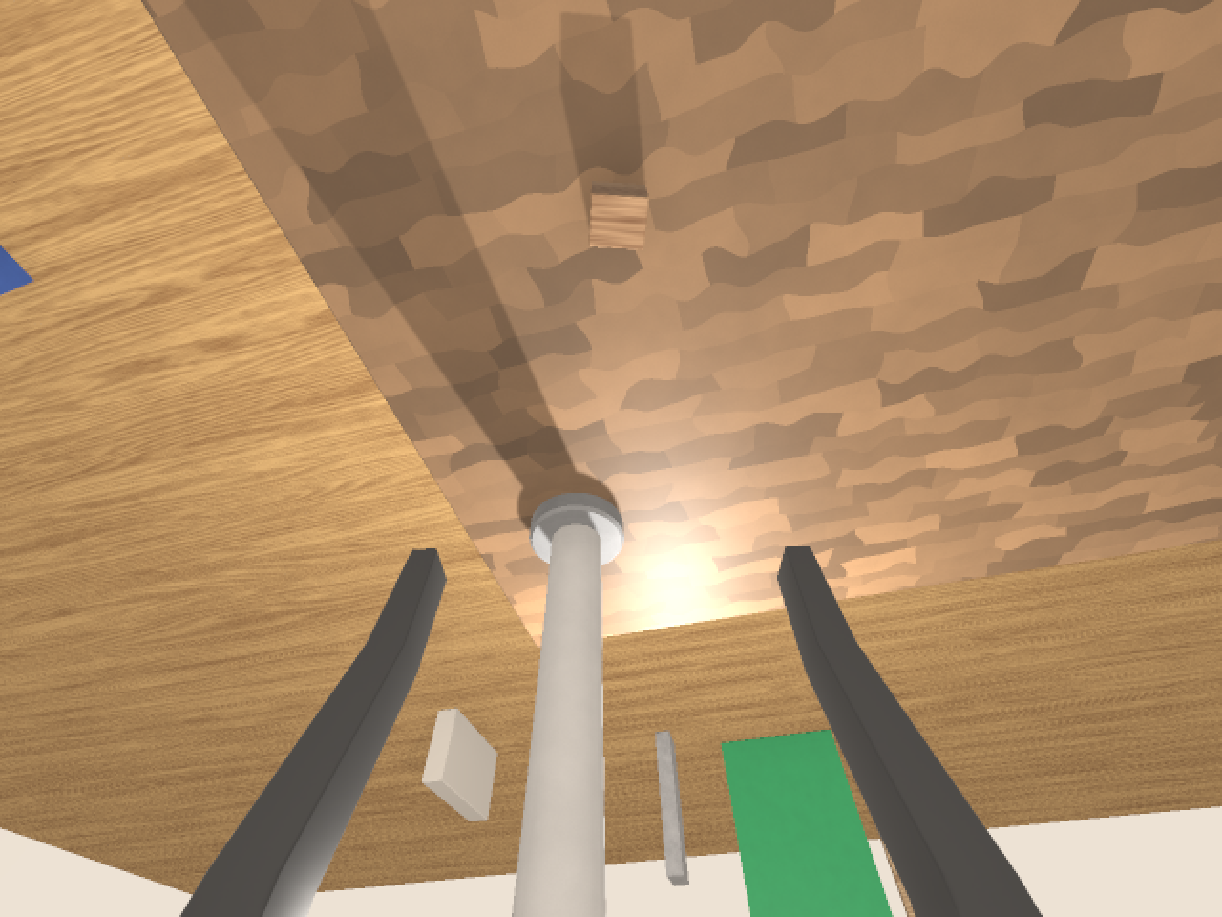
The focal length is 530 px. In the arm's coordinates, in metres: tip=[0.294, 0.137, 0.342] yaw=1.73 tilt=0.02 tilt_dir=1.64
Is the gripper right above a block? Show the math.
Block: pixel (617, 214)
Spot straight below the gripper: (604, 243)
Offset right in the image ≈ 0.008 m
Offset up in the image ≈ 0.025 m
Image right, in the arm's axes = (cos(yaw), sin(yaw)) = (cos(1.73), sin(1.73)) = (-0.159, 0.987)
Image up, in the arm's axes = (-sin(yaw), cos(yaw)) = (-0.987, -0.159)
Move = offset right * image right + offset up * image up = 0.008 * (-0.159, 0.987) + 0.025 * (-0.987, -0.159) = (-0.026, 0.004) m
Goal = tip + move = (0.294, 0.137) + (-0.026, 0.004) = (0.268, 0.141) m
Distance to move = sqrt((-0.026)^2 + 0.004^2) = 0.026 m
Lined up (within 0.02 m)? 0.026 >= 0.02, so no
